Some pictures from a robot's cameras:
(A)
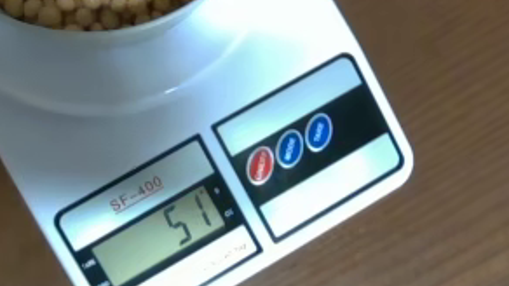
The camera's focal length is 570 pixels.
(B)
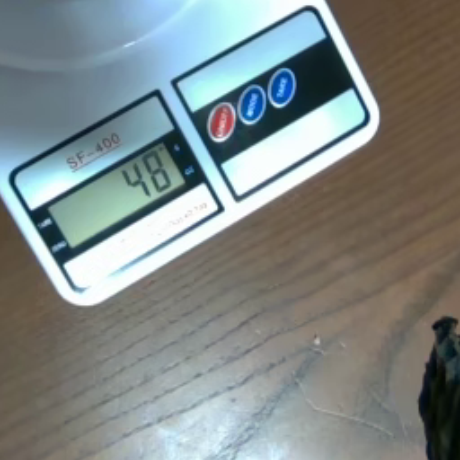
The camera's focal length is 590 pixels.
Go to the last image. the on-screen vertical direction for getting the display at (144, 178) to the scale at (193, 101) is up
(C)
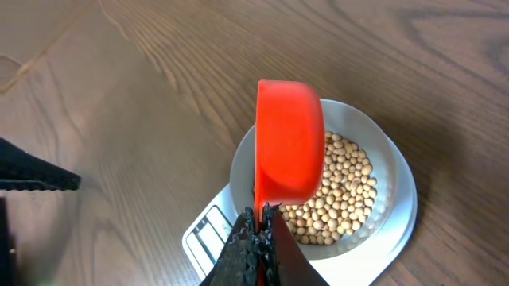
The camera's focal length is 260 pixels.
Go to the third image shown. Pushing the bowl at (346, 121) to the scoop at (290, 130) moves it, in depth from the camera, closer
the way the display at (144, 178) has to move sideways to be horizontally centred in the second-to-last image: right.
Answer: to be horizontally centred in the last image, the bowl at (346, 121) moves left.
